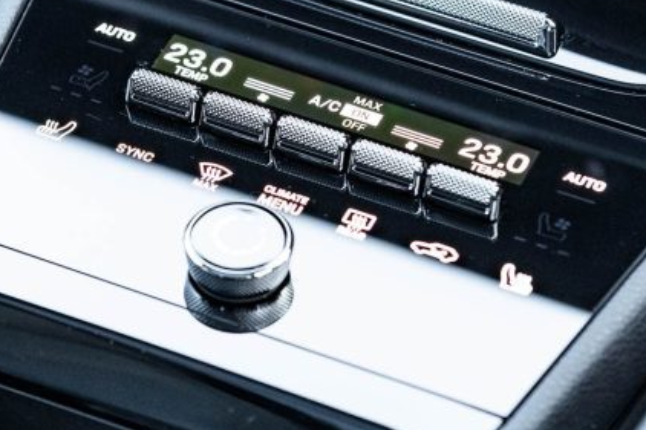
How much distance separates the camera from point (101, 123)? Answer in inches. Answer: 34.8 in.
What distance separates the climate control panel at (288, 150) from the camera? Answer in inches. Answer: 34.2 in.
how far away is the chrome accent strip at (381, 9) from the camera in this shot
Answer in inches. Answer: 35.3 in.
